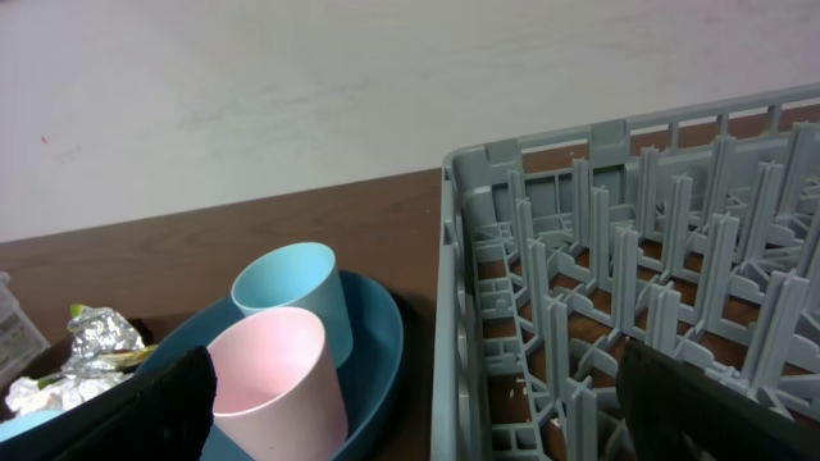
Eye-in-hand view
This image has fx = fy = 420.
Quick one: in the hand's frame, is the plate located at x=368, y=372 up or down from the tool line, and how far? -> Down by 15.4cm
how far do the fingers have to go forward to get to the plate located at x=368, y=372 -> 16.4cm
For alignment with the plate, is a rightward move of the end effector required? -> No
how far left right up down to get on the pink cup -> Left by 6.1cm / down by 9.2cm
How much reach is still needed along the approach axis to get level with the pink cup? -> 7.1cm
